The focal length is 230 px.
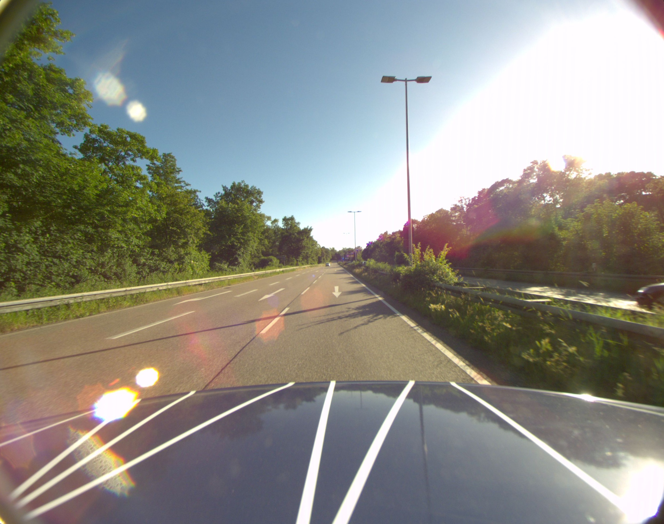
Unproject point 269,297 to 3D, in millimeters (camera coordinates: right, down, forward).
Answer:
(-3258, 1659, 11858)

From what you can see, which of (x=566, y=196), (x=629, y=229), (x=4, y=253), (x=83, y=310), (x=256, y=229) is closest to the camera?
(x=83, y=310)

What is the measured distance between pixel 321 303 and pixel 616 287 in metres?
13.8

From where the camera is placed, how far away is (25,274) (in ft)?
30.9

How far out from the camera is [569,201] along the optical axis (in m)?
41.7

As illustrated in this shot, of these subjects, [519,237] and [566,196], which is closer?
[519,237]

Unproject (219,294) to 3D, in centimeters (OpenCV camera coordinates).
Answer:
(-690, 181, 1414)

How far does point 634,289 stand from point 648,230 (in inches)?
389

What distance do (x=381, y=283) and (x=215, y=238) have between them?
2247cm

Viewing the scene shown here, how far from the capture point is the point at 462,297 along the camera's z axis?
5937 millimetres

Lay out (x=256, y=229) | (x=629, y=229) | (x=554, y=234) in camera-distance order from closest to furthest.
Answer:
1. (x=629, y=229)
2. (x=554, y=234)
3. (x=256, y=229)

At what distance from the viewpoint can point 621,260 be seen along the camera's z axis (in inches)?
577

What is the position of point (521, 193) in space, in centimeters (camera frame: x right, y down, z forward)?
(3029, -1140, 3750)

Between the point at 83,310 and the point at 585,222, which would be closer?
the point at 83,310

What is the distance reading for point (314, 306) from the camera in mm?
8937

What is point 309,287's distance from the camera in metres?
15.6

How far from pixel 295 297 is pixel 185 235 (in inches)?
536

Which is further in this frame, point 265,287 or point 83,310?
point 265,287

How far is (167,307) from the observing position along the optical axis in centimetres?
1023

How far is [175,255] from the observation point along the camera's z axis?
18.6m

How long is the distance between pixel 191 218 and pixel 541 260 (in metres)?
29.2

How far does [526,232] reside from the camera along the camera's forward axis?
19.6 metres

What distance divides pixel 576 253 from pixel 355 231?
27.8 meters
